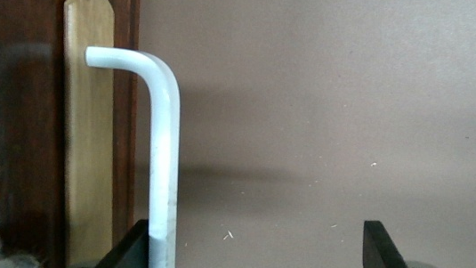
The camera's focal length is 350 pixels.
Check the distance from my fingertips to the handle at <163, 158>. Approximately 6.7 cm.
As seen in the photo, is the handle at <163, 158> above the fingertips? Yes.
